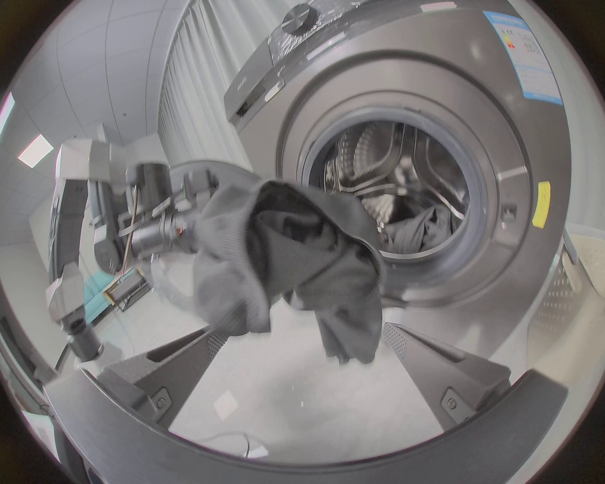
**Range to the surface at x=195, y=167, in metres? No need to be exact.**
0.28

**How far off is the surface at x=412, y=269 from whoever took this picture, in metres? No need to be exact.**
0.29

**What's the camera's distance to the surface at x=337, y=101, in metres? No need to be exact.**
0.19

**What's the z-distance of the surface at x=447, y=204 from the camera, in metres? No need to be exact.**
0.37

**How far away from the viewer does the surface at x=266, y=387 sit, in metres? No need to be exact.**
0.44

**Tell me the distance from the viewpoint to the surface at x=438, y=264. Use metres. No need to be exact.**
0.24

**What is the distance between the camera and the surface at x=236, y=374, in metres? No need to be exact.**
0.51

